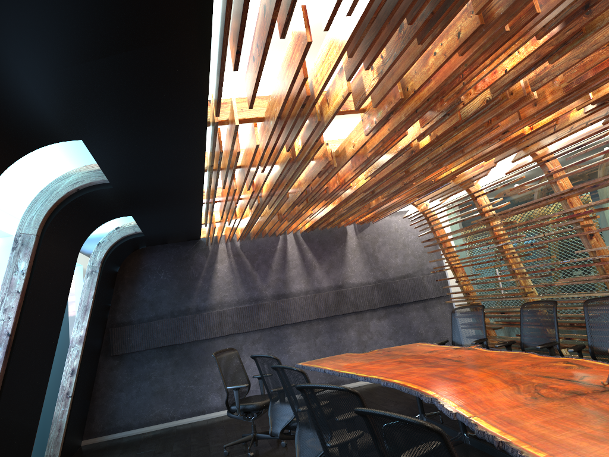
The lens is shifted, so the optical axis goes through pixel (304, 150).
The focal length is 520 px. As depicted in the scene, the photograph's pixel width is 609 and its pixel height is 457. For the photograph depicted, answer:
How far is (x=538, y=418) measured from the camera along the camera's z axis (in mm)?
3099

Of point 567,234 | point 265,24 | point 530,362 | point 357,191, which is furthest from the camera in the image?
point 567,234

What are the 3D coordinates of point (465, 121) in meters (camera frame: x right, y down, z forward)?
(1.38, -0.25, 4.46)

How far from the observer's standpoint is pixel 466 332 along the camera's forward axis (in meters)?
7.32

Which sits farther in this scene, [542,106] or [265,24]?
[542,106]

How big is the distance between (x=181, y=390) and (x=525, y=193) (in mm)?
6657

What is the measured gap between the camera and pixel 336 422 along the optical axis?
3044mm

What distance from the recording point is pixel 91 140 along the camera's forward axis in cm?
372

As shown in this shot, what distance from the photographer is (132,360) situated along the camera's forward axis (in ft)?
29.5

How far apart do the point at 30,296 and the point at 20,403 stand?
3.62 ft

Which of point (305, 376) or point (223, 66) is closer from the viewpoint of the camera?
point (223, 66)

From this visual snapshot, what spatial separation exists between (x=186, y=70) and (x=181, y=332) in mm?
7479

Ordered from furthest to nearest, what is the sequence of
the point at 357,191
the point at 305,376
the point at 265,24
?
1. the point at 357,191
2. the point at 305,376
3. the point at 265,24

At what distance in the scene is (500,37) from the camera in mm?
2878

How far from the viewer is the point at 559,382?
3.87 metres

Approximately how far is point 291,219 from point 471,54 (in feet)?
18.8

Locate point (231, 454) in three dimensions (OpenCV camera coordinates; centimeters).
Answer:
(-92, 380, 653)

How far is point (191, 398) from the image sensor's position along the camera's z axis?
9.00 meters

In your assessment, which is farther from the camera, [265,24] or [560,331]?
[560,331]

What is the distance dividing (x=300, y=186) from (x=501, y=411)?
3387mm

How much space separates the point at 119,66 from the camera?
9.05 feet

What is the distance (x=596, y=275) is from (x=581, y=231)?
0.50 m

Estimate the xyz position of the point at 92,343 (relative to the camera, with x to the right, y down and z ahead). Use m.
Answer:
(-3.27, 2.98, 8.04)
